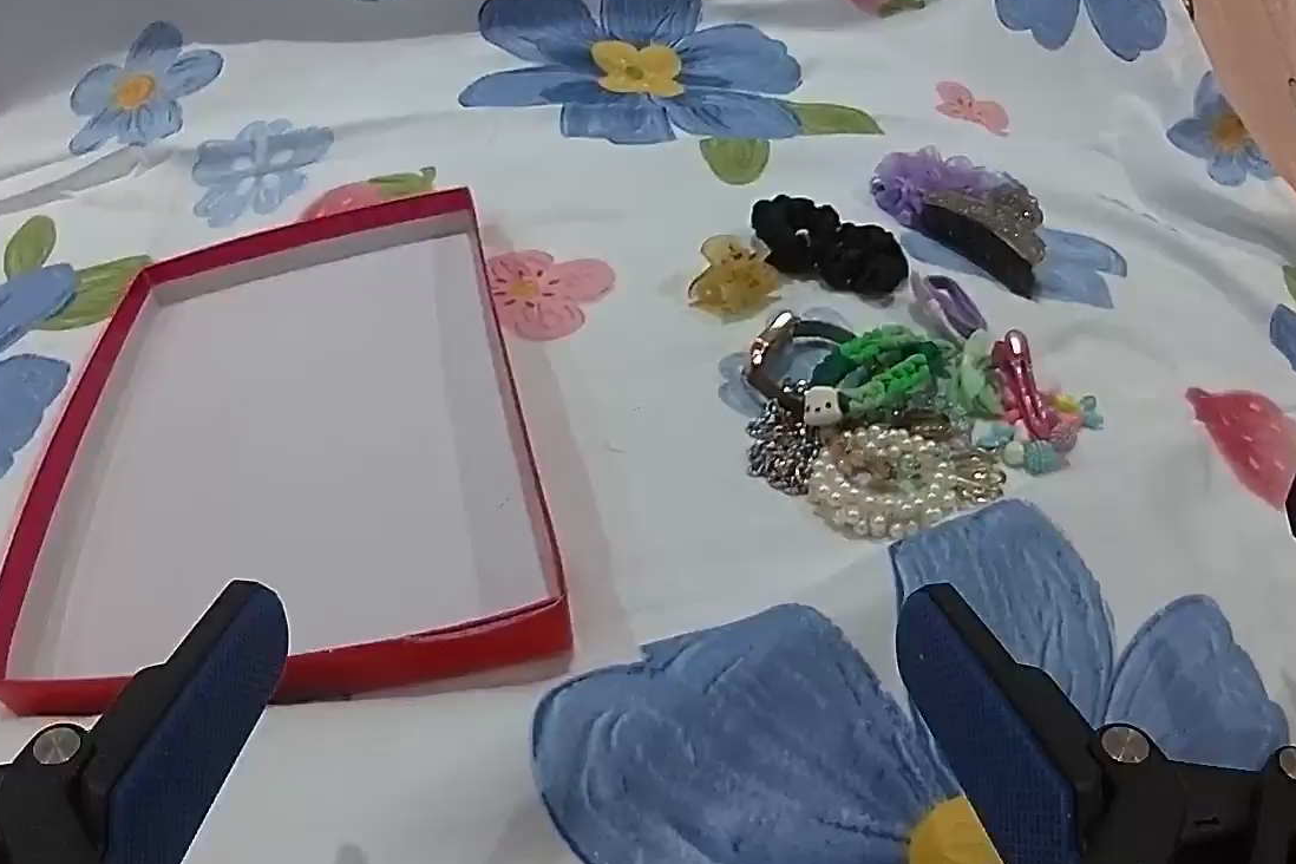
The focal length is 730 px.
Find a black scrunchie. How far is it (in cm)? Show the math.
Position in the image: (787, 224)
Edge pixels: (751, 212), (825, 249)
Apparent size = sqrt((825 - 751)**2 + (249 - 212)**2) = 83 px
True size ~ 4.4 cm
Depth = focal length * true size / apparent size = 730 * 4.4 / 83 = 38.7 cm
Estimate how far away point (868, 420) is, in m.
0.287
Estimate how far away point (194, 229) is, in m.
0.449
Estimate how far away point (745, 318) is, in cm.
35.0
